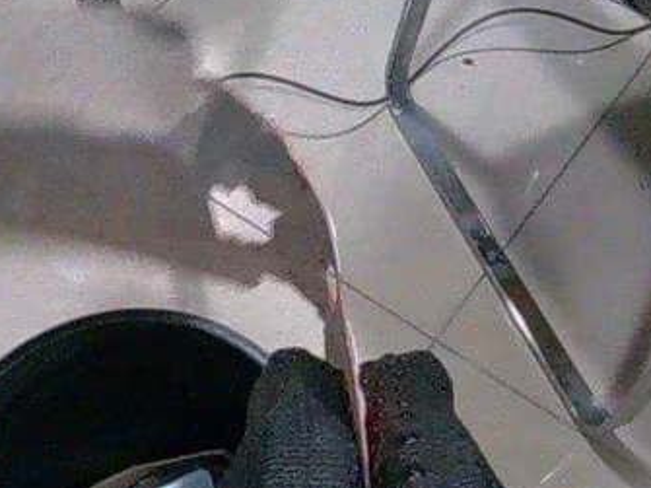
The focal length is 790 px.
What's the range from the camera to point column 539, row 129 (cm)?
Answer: 94.3
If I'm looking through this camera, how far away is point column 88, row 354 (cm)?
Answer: 53.5
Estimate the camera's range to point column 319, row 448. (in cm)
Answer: 7.0
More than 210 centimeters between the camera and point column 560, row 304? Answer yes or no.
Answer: no
